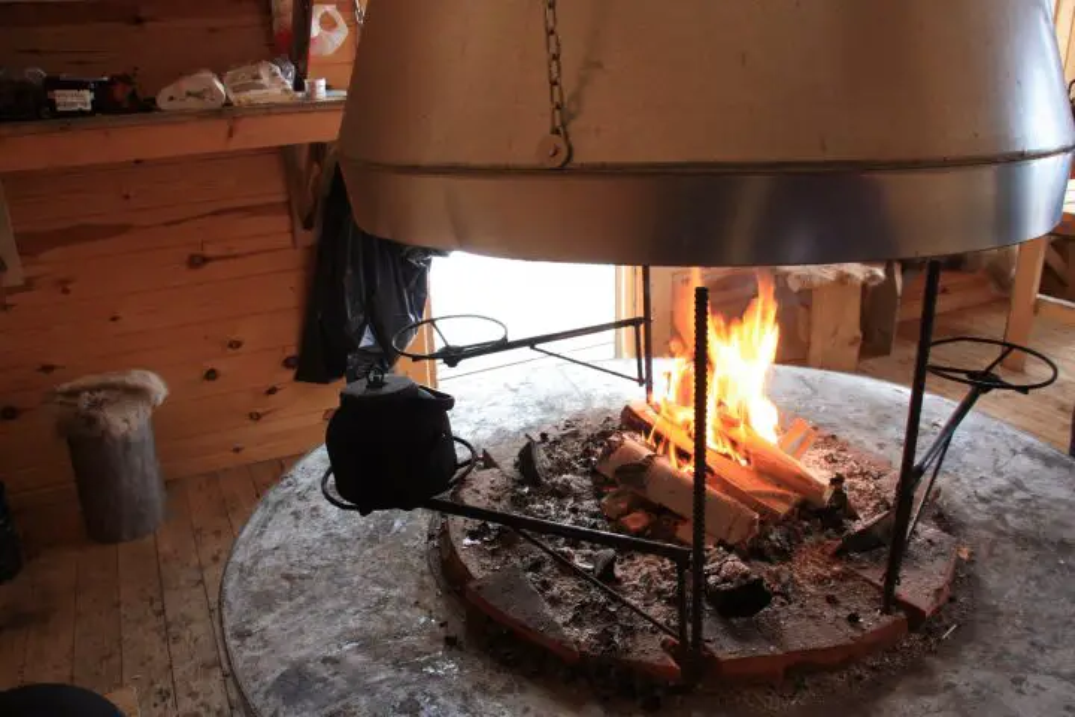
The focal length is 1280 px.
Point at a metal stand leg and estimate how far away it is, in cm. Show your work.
Position in the image: (698, 472)
Edge pixels: (695, 672), (700, 287)
Size in the image = sqrt((700 - 695)^2 + (672 - 287)^2) = 385 px
Real size ≈ 53.2 cm
Distance from the camera = focal length * real size / size in the image = 1280 * 53.2 / 385 = 176.9 cm
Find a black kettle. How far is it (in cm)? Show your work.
Position in the image: (390, 445)
Edge pixels: (353, 508), (424, 387)
Size in the image = sqrt((424 - 353)^2 + (508 - 387)^2) = 140 px
Real size ≈ 21.7 cm
Distance from the camera = focal length * real size / size in the image = 1280 * 21.7 / 140 = 198.4 cm
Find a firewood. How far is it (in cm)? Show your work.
Position in the image: (736, 478)
Edge pixels: (623, 411), (824, 504)
Size in the image = sqrt((824 - 623)^2 + (504 - 411)^2) = 221 px
Real size ≈ 40.5 cm
Distance from the camera = focal length * real size / size in the image = 1280 * 40.5 / 221 = 234.6 cm
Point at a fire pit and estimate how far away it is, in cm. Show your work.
Position in the image: (741, 508)
Edge pixels: (445, 522), (956, 539)
Size in the image = sqrt((956 - 445)^2 + (539 - 522)^2) = 511 px
Real size ≈ 89.0 cm
Distance from the camera = focal length * real size / size in the image = 1280 * 89.0 / 511 = 222.9 cm
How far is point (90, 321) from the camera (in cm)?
340.5
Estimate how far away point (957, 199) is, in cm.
162.6
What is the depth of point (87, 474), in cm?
326.2
